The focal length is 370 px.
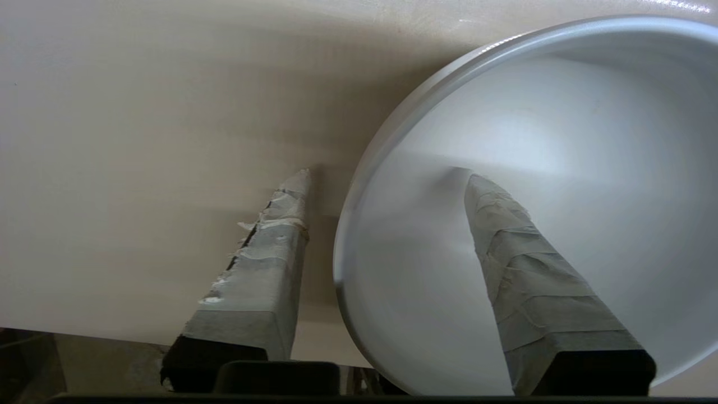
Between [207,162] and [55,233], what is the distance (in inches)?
3.01

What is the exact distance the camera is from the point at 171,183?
146 millimetres

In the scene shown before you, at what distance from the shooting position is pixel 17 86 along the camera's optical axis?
5.01 inches

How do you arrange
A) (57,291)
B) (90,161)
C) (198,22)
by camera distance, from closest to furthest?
1. (198,22)
2. (90,161)
3. (57,291)

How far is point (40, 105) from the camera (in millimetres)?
130

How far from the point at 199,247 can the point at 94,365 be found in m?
1.792

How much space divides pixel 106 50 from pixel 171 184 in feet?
0.167

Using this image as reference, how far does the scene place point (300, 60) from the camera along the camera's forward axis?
0.416 feet

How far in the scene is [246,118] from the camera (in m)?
0.135

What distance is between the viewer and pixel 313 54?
0.413 feet

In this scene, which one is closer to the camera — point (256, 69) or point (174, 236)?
point (256, 69)

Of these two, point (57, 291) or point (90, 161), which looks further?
point (57, 291)

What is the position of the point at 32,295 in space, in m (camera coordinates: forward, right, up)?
(0.169, -0.152, -0.042)

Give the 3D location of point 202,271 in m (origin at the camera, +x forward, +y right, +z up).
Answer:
(0.166, -0.071, -0.030)

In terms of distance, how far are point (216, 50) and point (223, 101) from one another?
1.7cm

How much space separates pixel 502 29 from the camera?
127mm

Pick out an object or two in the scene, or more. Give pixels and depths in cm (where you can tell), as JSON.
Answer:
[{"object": "dish", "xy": [561, 169]}, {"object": "counter", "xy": [141, 139], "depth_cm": 13.7}]

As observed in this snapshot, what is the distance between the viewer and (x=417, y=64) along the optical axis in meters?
0.129
